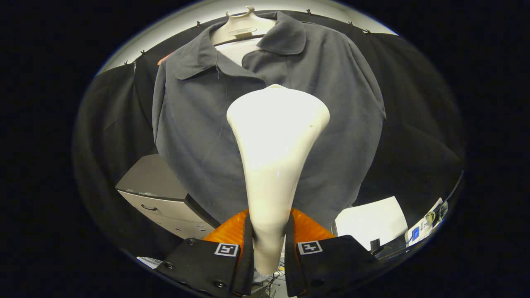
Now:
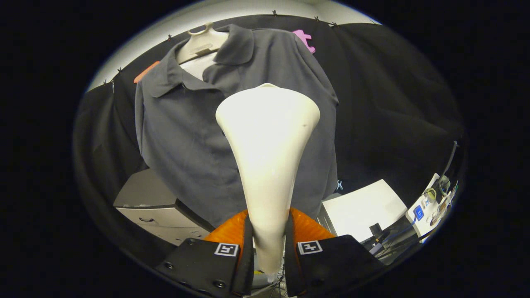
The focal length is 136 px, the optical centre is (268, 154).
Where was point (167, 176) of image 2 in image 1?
[181, 170]
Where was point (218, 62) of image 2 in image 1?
[262, 48]
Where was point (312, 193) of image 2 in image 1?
[333, 206]
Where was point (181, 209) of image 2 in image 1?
[191, 205]
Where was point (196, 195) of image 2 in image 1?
[210, 194]
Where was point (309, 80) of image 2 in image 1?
[361, 88]
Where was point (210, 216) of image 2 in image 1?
[222, 216]
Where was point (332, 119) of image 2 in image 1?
[377, 135]
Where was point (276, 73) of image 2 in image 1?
[328, 73]
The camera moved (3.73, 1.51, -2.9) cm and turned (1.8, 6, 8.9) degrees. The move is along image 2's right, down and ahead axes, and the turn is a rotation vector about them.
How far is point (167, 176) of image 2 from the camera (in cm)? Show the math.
In image 1: (181, 170)
Lens distortion: too large to triangulate
Estimated depth ≈ 23.2 cm
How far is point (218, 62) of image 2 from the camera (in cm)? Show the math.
In image 1: (262, 48)
Lens distortion: too large to triangulate
Estimated depth ≈ 16.3 cm
